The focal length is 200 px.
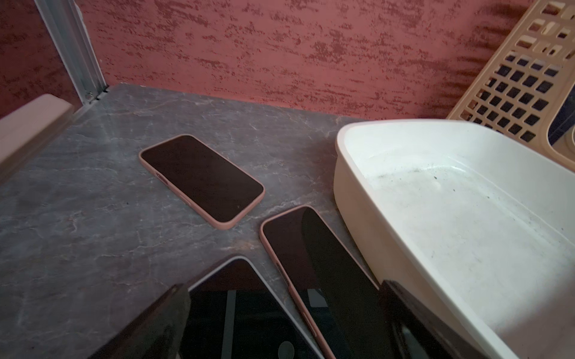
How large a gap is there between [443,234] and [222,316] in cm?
27.6

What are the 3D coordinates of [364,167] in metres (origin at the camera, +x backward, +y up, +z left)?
(-0.302, 0.015, -0.118)

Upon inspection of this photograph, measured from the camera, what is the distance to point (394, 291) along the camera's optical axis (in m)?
0.086

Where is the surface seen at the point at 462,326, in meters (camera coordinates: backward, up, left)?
(-0.114, -0.080, -0.101)

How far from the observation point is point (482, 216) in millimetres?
301

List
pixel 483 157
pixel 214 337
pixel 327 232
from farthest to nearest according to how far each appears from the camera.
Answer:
pixel 483 157 > pixel 327 232 > pixel 214 337

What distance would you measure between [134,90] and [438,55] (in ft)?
1.961

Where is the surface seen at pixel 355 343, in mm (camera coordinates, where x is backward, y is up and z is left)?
(-154, -119, -53)

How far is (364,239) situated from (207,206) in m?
0.163

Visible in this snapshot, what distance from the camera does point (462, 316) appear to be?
114 millimetres

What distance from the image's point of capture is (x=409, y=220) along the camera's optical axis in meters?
0.267

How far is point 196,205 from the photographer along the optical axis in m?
0.208

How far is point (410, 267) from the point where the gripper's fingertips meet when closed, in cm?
9.6

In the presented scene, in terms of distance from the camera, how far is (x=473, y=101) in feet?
1.302

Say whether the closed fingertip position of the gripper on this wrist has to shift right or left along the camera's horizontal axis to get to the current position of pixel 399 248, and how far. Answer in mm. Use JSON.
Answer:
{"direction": "right", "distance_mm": 82}

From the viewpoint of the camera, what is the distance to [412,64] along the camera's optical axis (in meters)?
0.425

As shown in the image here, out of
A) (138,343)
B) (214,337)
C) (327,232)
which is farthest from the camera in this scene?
(327,232)

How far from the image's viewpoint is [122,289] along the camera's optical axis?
15.5 cm

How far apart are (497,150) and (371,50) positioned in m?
0.277

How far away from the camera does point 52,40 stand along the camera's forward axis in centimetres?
30.5

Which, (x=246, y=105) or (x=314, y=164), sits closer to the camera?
(x=314, y=164)

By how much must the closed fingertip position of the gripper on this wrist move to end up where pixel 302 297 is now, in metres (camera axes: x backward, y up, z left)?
(-0.075, -0.045, -0.014)

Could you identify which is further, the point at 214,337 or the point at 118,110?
the point at 118,110

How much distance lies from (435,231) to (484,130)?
21.8 cm

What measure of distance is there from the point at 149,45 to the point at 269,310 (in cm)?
44.0

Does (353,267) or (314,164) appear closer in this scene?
(353,267)

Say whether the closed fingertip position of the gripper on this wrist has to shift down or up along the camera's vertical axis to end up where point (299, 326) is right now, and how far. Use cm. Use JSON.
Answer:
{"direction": "down", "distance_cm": 5.6}
